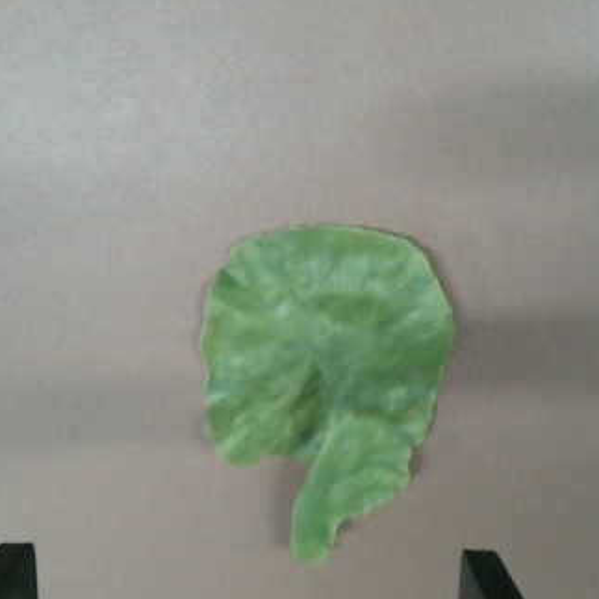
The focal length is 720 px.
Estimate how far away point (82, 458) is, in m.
0.326
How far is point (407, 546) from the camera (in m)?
0.320
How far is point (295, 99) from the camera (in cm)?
27.5
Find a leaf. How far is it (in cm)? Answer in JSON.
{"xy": [329, 329], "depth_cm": 29.4}
